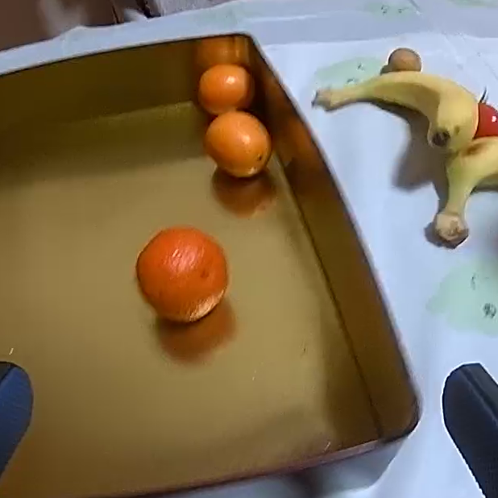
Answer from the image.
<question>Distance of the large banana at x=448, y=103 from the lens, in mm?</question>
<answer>265 mm.</answer>
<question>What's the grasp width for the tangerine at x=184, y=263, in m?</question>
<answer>0.040 m.</answer>
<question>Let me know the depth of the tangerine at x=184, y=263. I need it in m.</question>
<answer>0.206 m.</answer>
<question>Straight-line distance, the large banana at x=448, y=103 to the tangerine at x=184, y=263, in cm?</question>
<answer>18.1 cm.</answer>
